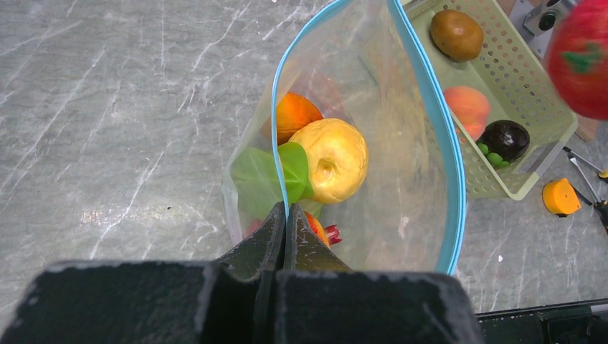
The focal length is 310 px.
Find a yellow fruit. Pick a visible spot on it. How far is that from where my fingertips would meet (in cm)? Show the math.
Where the fingertips would meet: pixel (290, 210), depth: about 14.9 cm
Yellow fruit: pixel (334, 158), depth: about 23.5 cm
Ahead = object depth - fingertip depth = 23.5 - 14.9 = 8.6 cm
Right of the fingertips: about 3.0 cm
Down from the fingertips: about -2.9 cm
Total distance = sqrt(ahead^2 + right^2 + down^2) = sqrt(8.6^2 + 3.0^2 + (-2.9)^2) = 9.6 cm
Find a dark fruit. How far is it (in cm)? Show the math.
Position in the image: (505, 138)
Opposite edges: (486, 126), (525, 151)
Span in the image = sqrt((525 - 486)^2 + (151 - 126)^2) = 46 px
Actual span: about 6.4 cm
Distance from the camera = focal length * actual span / span in the image = 310 * 6.4 / 46 = 43.1 cm
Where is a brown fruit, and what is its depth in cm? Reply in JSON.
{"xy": [456, 34], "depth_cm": 45.9}
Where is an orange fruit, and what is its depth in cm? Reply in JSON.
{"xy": [295, 115], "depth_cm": 26.4}
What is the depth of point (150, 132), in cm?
33.8
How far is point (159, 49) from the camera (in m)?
0.360
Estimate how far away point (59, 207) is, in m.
0.297
